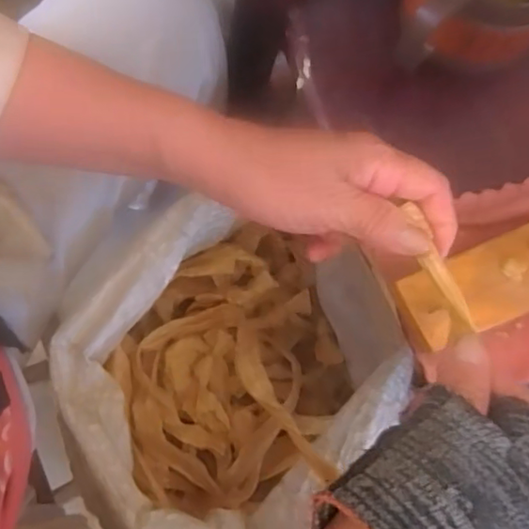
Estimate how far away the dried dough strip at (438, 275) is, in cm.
29.3
